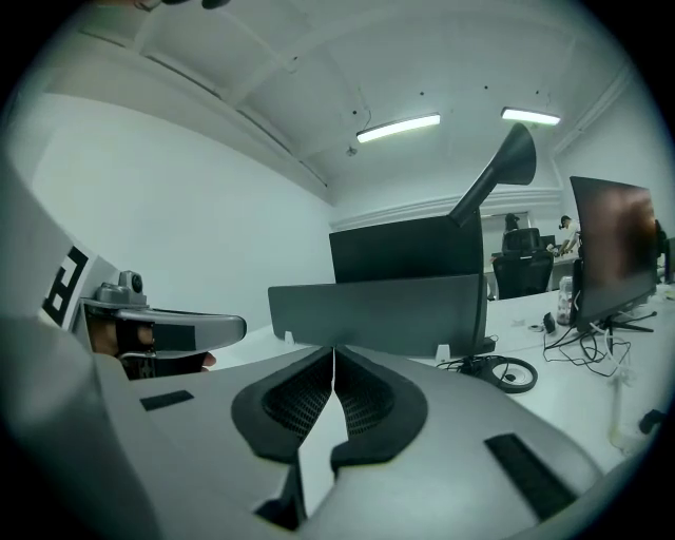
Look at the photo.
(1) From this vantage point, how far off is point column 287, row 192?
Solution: 7.4 feet.
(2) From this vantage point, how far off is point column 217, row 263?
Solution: 4.1 feet.
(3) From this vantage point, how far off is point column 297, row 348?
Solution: 2.0 feet.
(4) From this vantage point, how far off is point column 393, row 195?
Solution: 9.8 feet.
